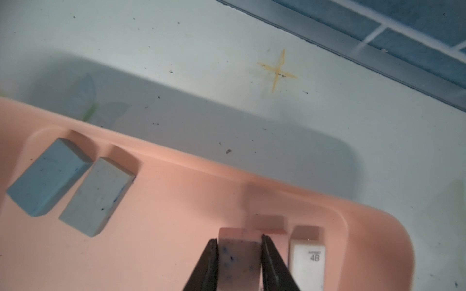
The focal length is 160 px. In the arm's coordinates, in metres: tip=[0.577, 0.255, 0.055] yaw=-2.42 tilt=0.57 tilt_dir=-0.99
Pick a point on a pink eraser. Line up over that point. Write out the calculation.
Pink eraser: pixel (240, 243)
Spot straight below the gripper: (235, 243)
Error right in the picture ≈ 0.002 m
Error up in the picture ≈ 0.005 m
Picture right, in the arm's axes = (cos(yaw), sin(yaw)) = (cos(-2.42), sin(-2.42)) = (-0.751, -0.661)
Picture up, in the arm's axes = (-sin(yaw), cos(yaw)) = (0.661, -0.751)
Move = error right × picture right + error up × picture up = 0.002 × (-0.751, -0.661) + 0.005 × (0.661, -0.751) = (0.002, -0.005) m
Target = tip + move = (0.577, 0.255) + (0.002, -0.005) = (0.579, 0.250) m
Length of the move = √(0.002² + (-0.005)²) = 0.005 m
Lined up to begin with (within 0.02 m)? 0.005 < 0.02, so yes
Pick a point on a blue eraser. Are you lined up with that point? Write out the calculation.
Blue eraser: pixel (89, 209)
Spot straight below the gripper: (235, 243)
Error right in the picture ≈ -0.098 m
Error up in the picture ≈ 0.014 m
Picture right, in the arm's axes = (cos(yaw), sin(yaw)) = (cos(-2.42), sin(-2.42)) = (-0.751, -0.661)
Picture up, in the arm's axes = (-sin(yaw), cos(yaw)) = (0.661, -0.751)
Move = error right × picture right + error up × picture up = -0.098 × (-0.751, -0.661) + 0.014 × (0.661, -0.751) = (0.083, 0.054) m
Target = tip + move = (0.577, 0.255) + (0.083, 0.054) = (0.660, 0.309) m
Length of the move = √(0.083² + 0.054²) = 0.099 m
Lined up (within 0.02 m)? 0.099 ≥ 0.02, so no
